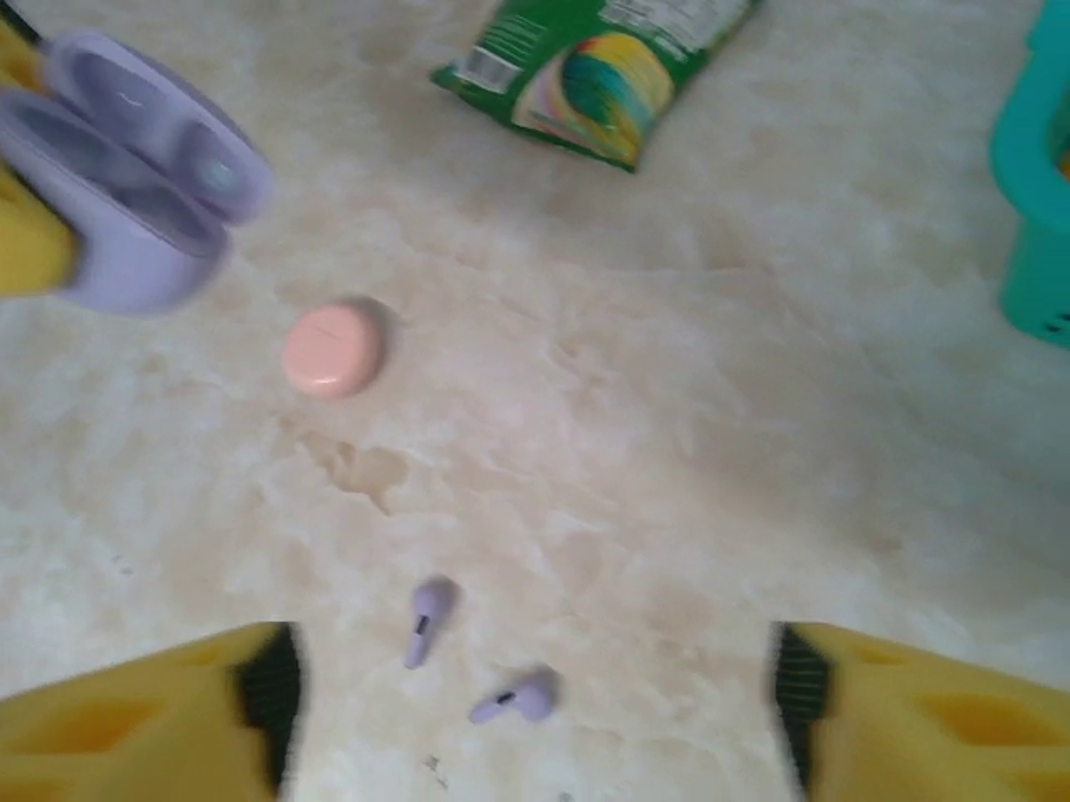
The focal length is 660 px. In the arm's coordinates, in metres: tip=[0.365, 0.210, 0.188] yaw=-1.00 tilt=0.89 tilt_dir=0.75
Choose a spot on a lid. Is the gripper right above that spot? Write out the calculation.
Lid: at (117, 87)
Going straight down, the gripper lands at: (635, 682)
Error right in the picture ≈ -0.084 m
Error up in the picture ≈ 0.110 m
Picture right, in the arm's axes = (cos(yaw), sin(yaw)) = (cos(-1.00), sin(-1.00)) = (0.540, -0.841)
Picture up, in the arm's axes = (-sin(yaw), cos(yaw)) = (0.841, 0.540)
Move = error right · picture right + error up · picture up = -0.084 · (0.540, -0.841) + 0.110 · (0.841, 0.540) = (0.047, 0.130) m
Goal = tip + move = (0.365, 0.210) + (0.047, 0.130) = (0.412, 0.340) m
Length of the move = √(0.047² + 0.130²) = 0.138 m
Lined up (within 0.02 m)? 0.138 ≥ 0.02, so no
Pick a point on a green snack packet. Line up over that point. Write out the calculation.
Green snack packet: at (580, 76)
Going straight down, the gripper lands at: (635, 682)
Error right in the picture ≈ -0.006 m
Error up in the picture ≈ 0.282 m
Picture right, in the arm's axes = (cos(yaw), sin(yaw)) = (cos(-1.00), sin(-1.00)) = (0.540, -0.841)
Picture up, in the arm's axes = (-sin(yaw), cos(yaw)) = (0.841, 0.540)
Move = error right · picture right + error up · picture up = -0.006 · (0.540, -0.841) + 0.282 · (0.841, 0.540) = (0.234, 0.157) m
Goal = tip + move = (0.365, 0.210) + (0.234, 0.157) = (0.599, 0.367) m
Length of the move = √(0.234² + 0.157²) = 0.282 m
Lined up before the move (within 0.02 m)? 0.282 ≥ 0.02, so no
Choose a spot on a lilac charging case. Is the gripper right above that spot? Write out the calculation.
Lilac charging case: at (131, 154)
Going straight down, the gripper lands at: (635, 682)
Error right in the picture ≈ -0.083 m
Error up in the picture ≈ 0.098 m
Picture right, in the arm's axes = (cos(yaw), sin(yaw)) = (cos(-1.00), sin(-1.00)) = (0.540, -0.841)
Picture up, in the arm's axes = (-sin(yaw), cos(yaw)) = (0.841, 0.540)
Move = error right · picture right + error up · picture up = -0.083 · (0.540, -0.841) + 0.098 · (0.841, 0.540) = (0.038, 0.123) m
Goal = tip + move = (0.365, 0.210) + (0.038, 0.123) = (0.403, 0.333) m
Length of the move = √(0.038² + 0.123²) = 0.129 m
Lined up (within 0.02 m)? 0.129 ≥ 0.02, so no
